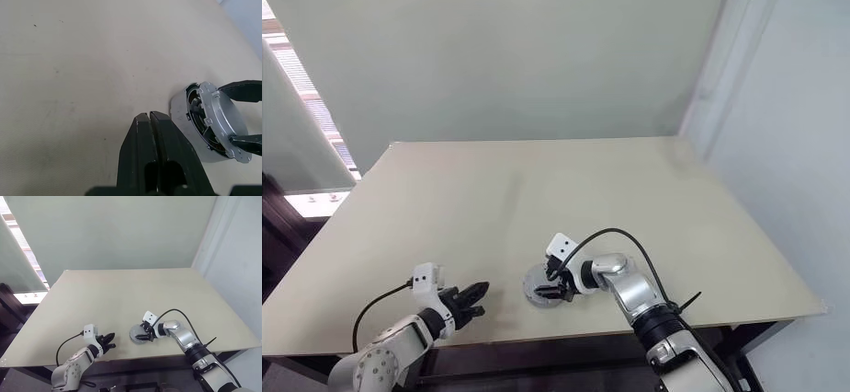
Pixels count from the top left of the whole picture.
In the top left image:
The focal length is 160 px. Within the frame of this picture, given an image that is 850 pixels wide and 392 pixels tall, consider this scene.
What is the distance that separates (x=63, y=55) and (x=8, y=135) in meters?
0.07

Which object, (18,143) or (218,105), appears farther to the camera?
(218,105)

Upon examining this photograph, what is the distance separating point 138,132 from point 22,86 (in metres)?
0.09

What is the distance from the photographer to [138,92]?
16.2 cm

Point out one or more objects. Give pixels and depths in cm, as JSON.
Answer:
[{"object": "motor housing", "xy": [182, 112], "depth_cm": 16.3}]

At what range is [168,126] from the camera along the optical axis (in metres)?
0.08

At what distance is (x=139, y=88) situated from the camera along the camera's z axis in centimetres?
16.5

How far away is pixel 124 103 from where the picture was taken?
0.477 ft

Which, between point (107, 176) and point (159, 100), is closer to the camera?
point (107, 176)

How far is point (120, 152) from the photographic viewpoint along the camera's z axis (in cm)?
6.9

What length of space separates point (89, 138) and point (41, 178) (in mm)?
36

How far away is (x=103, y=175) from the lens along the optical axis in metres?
0.11

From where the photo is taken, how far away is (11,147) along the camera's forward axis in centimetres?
9.1

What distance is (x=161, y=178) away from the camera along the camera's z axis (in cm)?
6.3

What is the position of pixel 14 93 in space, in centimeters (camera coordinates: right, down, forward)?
(-7.6, -0.4, 10.5)

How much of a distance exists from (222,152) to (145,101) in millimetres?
85

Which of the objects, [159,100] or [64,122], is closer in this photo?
[64,122]

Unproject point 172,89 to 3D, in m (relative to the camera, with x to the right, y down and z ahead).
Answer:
(0.051, -0.012, 0.198)
